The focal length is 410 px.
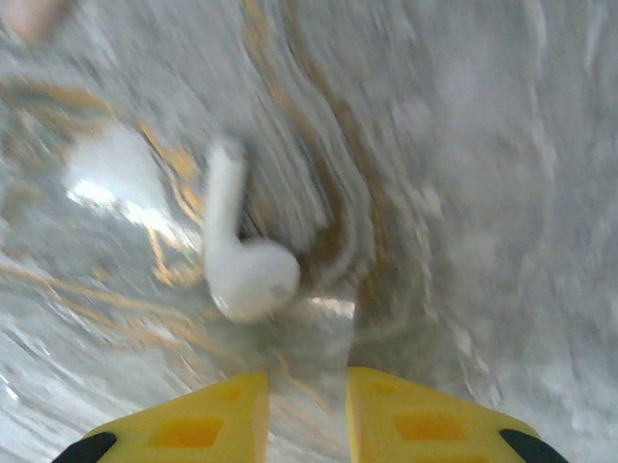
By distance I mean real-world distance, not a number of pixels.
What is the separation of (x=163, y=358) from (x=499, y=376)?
77 millimetres

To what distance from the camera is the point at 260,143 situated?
0.071m

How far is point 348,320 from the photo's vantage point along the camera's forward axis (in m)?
0.086

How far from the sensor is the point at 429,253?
0.255 ft

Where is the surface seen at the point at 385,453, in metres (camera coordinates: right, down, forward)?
(0.011, 0.032, 0.058)

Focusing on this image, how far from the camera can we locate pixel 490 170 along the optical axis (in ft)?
0.230

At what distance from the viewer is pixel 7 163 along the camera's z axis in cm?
7.6

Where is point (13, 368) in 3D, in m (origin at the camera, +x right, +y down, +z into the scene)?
(-0.075, 0.035, 0.100)

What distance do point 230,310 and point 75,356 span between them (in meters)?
0.046

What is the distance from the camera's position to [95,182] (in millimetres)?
76

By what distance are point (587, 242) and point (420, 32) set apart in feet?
0.160

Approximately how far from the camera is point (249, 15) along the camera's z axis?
62 millimetres

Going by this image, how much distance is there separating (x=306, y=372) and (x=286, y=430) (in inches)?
0.83

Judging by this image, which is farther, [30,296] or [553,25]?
[30,296]

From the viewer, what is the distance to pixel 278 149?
71mm

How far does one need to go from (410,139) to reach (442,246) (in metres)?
0.022

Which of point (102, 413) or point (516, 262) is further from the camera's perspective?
point (102, 413)

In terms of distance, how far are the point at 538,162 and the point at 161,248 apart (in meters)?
0.072

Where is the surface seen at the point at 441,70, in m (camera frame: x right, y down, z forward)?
(0.021, -0.025, 0.064)

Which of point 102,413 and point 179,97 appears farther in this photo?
point 102,413

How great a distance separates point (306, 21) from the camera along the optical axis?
0.062 metres
